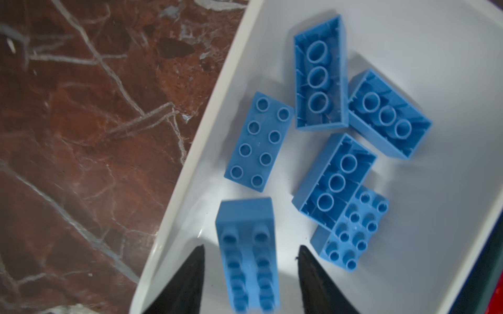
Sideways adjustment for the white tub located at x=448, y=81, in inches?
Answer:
Right: 5.3 in
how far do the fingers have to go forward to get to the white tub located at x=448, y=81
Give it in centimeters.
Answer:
6.3 cm
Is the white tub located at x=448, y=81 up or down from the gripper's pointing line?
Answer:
Up
